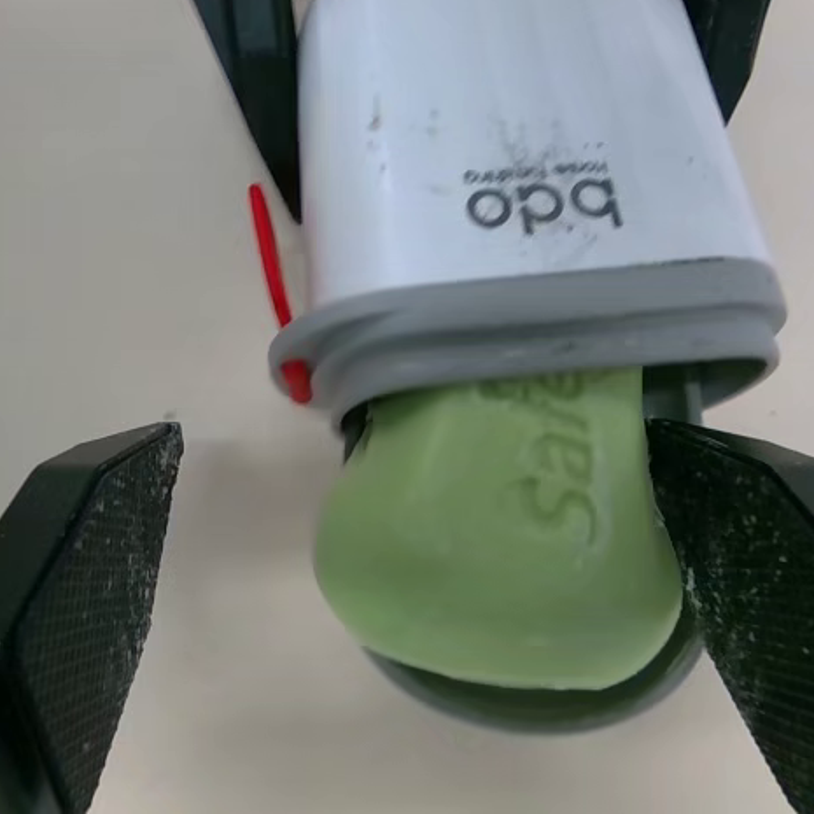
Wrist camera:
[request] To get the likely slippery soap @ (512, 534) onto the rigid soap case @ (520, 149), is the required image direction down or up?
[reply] Up.
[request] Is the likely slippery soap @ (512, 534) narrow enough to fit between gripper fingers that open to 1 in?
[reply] Nope.
